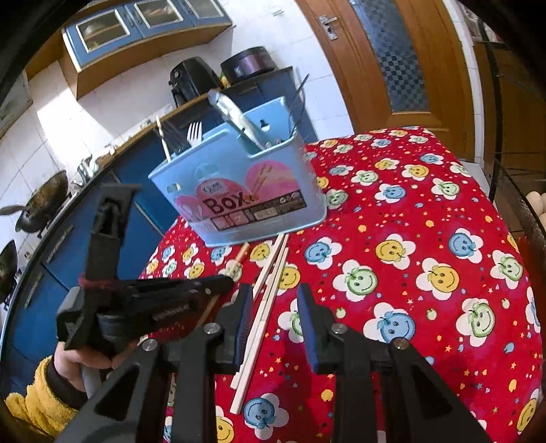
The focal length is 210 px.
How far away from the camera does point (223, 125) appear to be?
0.230m

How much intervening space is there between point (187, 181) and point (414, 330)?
10.42 inches

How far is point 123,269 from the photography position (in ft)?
1.833

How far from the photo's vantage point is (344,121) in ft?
4.050

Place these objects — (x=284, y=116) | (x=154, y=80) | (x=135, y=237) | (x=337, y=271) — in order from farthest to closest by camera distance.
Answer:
(x=154, y=80)
(x=135, y=237)
(x=284, y=116)
(x=337, y=271)

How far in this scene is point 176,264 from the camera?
0.323 m

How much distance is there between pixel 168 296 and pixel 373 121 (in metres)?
1.432

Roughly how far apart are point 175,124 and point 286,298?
2.465ft

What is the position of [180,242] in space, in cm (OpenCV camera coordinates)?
(-17.8, 1.0, 37.3)

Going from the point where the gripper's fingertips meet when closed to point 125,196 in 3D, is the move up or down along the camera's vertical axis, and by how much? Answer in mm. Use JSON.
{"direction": "up", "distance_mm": 64}

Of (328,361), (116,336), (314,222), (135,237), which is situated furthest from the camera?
(135,237)

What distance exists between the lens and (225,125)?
229 millimetres

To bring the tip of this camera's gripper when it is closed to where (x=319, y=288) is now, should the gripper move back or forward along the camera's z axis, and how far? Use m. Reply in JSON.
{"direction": "forward", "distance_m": 0.053}

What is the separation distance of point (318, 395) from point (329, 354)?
0.270 ft

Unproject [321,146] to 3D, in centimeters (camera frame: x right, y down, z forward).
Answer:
(10.2, -19.2, 40.7)

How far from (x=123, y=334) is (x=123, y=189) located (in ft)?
0.317

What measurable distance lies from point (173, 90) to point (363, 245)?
3.842ft

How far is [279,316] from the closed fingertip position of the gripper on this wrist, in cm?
6.2

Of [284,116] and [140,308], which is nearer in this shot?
[140,308]

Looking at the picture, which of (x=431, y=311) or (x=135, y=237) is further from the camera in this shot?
(x=135, y=237)

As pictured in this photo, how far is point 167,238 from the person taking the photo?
1.366 feet

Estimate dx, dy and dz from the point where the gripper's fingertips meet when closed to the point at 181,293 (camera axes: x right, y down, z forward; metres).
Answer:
(-0.074, 0.008, 0.021)

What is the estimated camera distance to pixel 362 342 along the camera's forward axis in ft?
0.222

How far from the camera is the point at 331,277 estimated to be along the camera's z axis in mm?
184

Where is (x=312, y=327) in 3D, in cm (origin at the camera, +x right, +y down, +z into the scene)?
(1.7, 3.9, 8.1)

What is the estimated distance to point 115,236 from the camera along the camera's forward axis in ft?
0.361

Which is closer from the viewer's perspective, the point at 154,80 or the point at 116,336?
the point at 116,336
